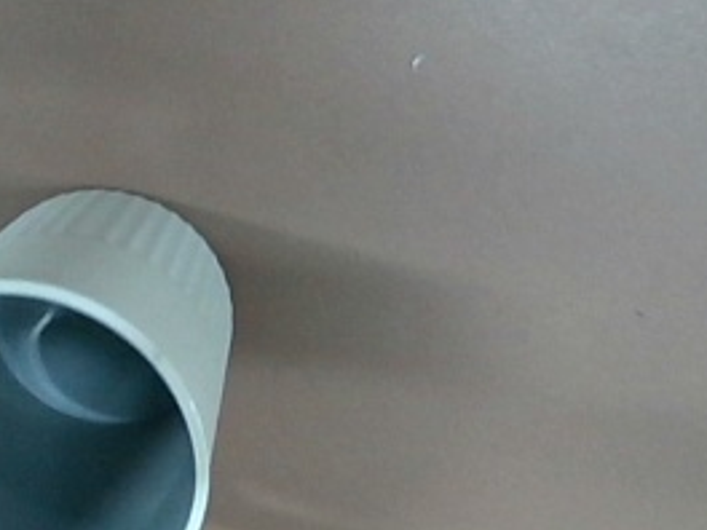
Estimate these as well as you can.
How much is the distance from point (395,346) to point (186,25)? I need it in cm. 10.9 cm
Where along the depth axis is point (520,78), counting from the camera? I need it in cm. 28.3 cm
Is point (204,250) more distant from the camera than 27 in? nope
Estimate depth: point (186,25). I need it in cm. 27.7 cm
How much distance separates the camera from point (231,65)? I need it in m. 0.280 m
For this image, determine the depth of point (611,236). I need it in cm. 29.6 cm
